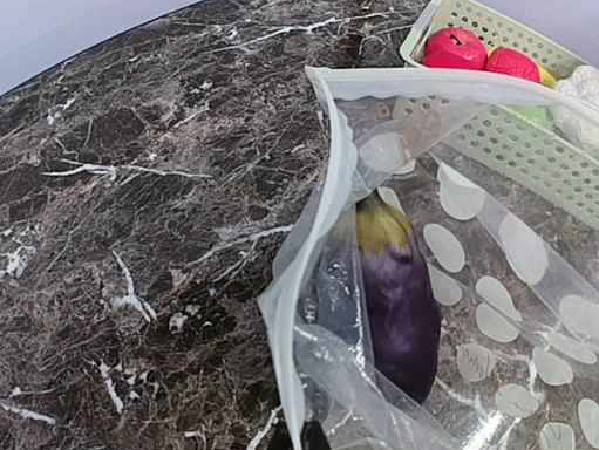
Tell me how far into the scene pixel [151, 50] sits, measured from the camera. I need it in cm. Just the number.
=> 43.5
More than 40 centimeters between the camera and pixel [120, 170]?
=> No.
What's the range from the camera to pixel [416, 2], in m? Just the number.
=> 0.559
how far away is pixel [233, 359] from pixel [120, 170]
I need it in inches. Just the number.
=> 7.9
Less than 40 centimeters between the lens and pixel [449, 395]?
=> Yes.
